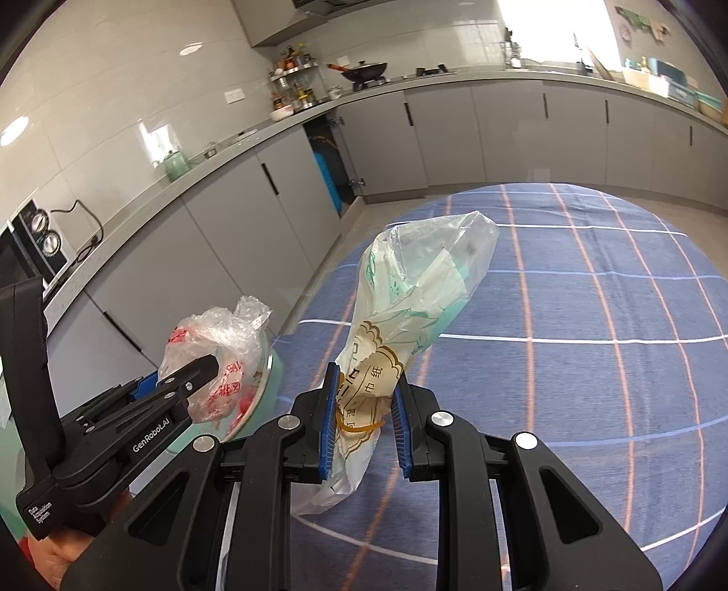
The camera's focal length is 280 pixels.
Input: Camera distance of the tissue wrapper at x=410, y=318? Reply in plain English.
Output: Maybe 10.7 cm.
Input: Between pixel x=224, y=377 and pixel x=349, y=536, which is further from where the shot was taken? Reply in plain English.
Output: My answer is pixel x=224, y=377.
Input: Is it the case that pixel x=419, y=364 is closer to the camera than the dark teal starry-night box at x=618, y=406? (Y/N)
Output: I don't see any dark teal starry-night box in this image.
